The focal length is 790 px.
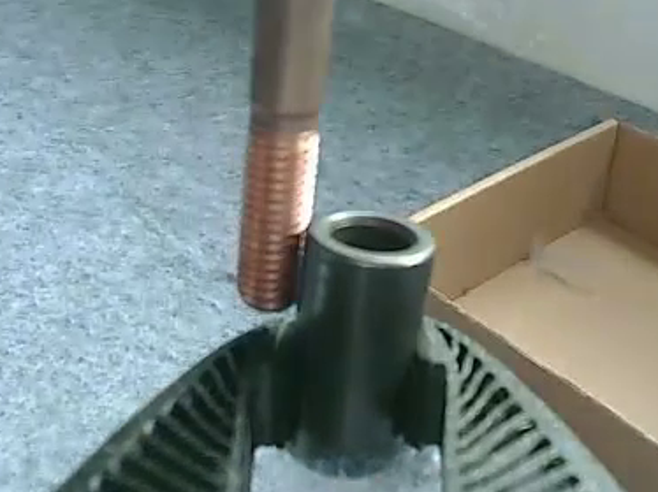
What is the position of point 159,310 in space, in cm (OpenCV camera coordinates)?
(-6.4, 2.4, 31.1)

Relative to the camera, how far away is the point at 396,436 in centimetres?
11.2

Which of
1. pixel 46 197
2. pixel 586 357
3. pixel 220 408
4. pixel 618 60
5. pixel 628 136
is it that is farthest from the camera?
pixel 618 60

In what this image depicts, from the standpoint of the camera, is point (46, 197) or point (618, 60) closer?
point (46, 197)

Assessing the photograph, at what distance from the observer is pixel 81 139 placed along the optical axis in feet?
1.364

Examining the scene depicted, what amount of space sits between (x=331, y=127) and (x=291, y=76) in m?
0.338

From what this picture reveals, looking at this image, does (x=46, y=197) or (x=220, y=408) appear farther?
(x=46, y=197)

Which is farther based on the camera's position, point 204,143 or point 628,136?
point 204,143

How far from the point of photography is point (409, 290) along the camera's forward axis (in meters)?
0.102

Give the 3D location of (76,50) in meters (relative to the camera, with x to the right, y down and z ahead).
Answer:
(-0.158, -0.124, 0.508)

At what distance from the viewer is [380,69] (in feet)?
1.657

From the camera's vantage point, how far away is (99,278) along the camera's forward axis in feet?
1.067

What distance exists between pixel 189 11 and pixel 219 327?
1.124 feet

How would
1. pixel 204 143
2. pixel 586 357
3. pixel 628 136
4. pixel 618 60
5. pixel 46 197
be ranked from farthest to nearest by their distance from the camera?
1. pixel 618 60
2. pixel 204 143
3. pixel 46 197
4. pixel 628 136
5. pixel 586 357

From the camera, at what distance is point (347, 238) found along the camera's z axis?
0.364 feet

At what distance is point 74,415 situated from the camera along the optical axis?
0.269m

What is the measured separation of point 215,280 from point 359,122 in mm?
159

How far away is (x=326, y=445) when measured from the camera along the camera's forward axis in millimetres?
110

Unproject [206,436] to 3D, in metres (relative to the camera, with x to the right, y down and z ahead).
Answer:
(-0.014, 0.022, 0.096)

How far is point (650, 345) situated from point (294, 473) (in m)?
0.145

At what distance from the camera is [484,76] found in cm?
50.3

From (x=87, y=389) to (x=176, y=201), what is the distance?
0.387 feet

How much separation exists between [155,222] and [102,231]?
0.022m
